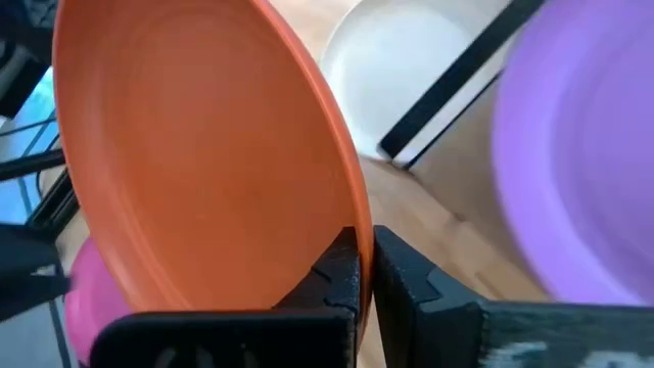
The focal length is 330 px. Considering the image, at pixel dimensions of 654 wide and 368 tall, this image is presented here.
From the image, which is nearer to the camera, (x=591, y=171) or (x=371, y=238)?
(x=371, y=238)

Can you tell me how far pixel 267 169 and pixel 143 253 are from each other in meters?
0.103

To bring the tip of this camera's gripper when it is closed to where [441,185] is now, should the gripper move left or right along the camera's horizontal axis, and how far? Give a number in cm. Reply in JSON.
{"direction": "right", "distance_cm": 4.3}

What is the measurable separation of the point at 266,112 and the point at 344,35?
0.936ft

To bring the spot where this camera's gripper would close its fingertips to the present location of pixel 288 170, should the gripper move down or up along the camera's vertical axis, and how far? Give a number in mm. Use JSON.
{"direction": "up", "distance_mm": 24}

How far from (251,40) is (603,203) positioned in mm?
148

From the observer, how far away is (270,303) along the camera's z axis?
0.470 feet

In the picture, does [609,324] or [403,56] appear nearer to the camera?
[609,324]

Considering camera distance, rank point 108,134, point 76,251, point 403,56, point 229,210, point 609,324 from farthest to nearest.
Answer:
point 76,251, point 403,56, point 108,134, point 229,210, point 609,324

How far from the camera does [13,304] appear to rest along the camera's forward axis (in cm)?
20.5

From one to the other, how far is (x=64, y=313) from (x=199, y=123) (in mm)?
576

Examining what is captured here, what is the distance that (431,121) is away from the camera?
0.141 metres

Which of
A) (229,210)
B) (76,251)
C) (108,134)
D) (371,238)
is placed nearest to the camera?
(371,238)

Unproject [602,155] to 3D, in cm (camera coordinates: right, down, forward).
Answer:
(11.0, -1.2, 13.4)

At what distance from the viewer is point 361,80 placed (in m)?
0.367

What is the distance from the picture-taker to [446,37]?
33.5 cm

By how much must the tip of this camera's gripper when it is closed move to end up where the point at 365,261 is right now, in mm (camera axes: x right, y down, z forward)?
(-2, 2, -21)

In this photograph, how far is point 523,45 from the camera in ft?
0.430

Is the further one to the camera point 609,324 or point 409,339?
point 409,339

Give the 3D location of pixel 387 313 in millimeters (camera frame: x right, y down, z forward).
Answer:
(13, 31, 80)

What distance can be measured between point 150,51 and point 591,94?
0.191m

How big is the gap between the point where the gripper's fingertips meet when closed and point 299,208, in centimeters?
2.9

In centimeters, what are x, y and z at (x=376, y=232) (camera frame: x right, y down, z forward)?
(1.3, 1.4, 9.9)

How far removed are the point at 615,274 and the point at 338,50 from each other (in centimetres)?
32.2

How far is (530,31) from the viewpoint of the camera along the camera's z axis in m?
0.131

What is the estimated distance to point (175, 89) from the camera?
0.150m

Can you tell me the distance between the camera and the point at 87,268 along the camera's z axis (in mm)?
508
